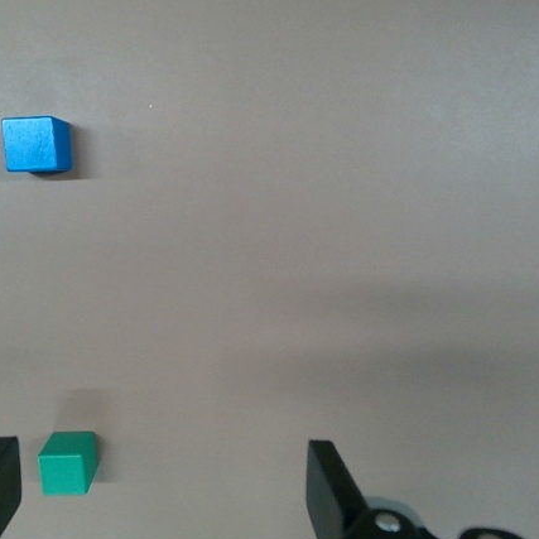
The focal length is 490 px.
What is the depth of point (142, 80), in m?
0.487
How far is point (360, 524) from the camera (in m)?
0.106
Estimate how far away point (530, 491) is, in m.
0.566
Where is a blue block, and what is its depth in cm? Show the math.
Pixel: (37, 140)
Edge pixels: (4, 144), (70, 144)
Size in the image = 70 - 4 = 66 px
Actual size ≈ 6.1 cm
Distance from the camera = focal length * actual size / size in the image = 490 * 6.1 / 66 = 45.3 cm
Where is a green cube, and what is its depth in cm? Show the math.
Pixel: (67, 458)
Edge pixels: (67, 432), (67, 494)
Size in the image = 494 - 432 = 62 px
Actual size ≈ 6.6 cm
Distance from the camera = focal length * actual size / size in the image = 490 * 6.6 / 62 = 52.2 cm
